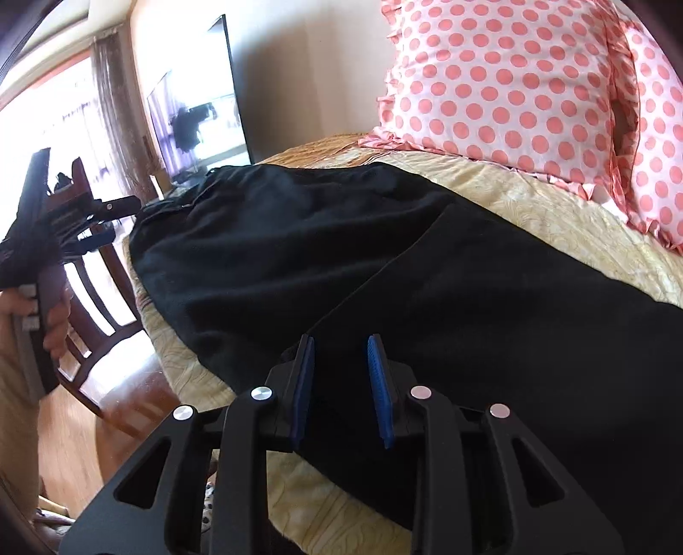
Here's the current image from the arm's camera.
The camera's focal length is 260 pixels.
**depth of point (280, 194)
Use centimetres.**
Approximately 26.5 cm

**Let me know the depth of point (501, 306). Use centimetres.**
Approximately 13.7 cm

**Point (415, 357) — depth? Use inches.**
Approximately 4.9 in

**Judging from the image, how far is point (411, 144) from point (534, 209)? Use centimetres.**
Approximately 32.2 cm

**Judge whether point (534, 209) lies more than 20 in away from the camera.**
No

